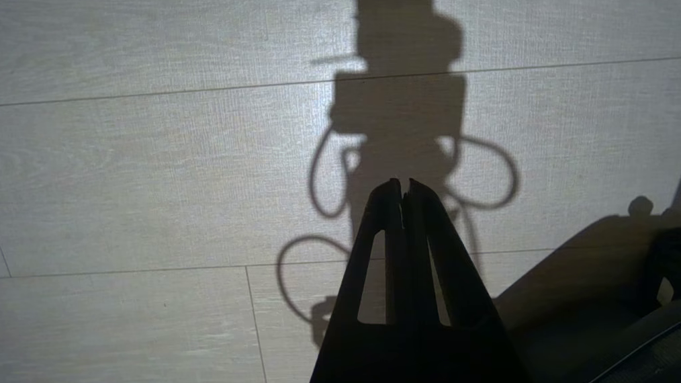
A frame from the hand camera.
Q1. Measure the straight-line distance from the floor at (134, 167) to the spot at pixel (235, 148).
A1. The distance separating the floor at (134, 167) and the spot at pixel (235, 148) is roughly 4.5 inches.

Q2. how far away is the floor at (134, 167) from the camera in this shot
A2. The floor at (134, 167) appears at a camera distance of 19.1 inches.

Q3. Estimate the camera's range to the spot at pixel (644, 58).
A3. The distance from the camera to the spot at pixel (644, 58) is 16.2 inches.

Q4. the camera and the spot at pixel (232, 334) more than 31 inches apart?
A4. Nope

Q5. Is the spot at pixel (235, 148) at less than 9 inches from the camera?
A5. Nope

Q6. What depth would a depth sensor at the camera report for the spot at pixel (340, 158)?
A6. From where the picture was taken, the spot at pixel (340, 158) is about 18.3 inches away.

